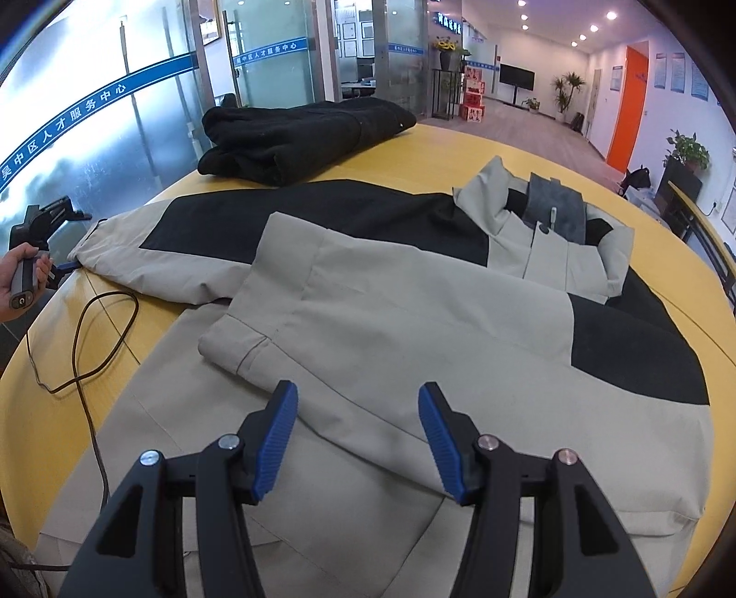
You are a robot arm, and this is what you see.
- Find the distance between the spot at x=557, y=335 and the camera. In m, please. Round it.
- It's roughly 0.17 m from the lens.
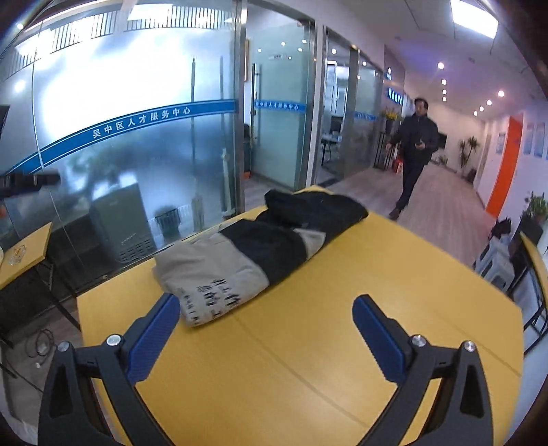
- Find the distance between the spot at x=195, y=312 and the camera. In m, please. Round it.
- It's roughly 0.38 m from the lens.
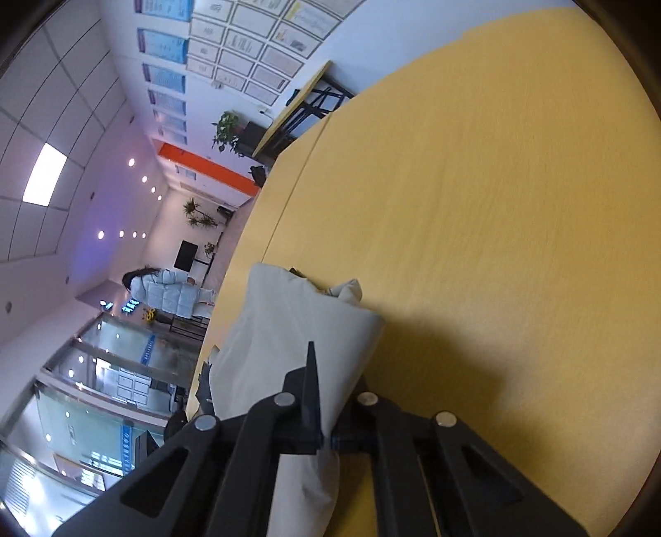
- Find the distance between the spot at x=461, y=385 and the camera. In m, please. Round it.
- It's roughly 0.11 m from the lens.
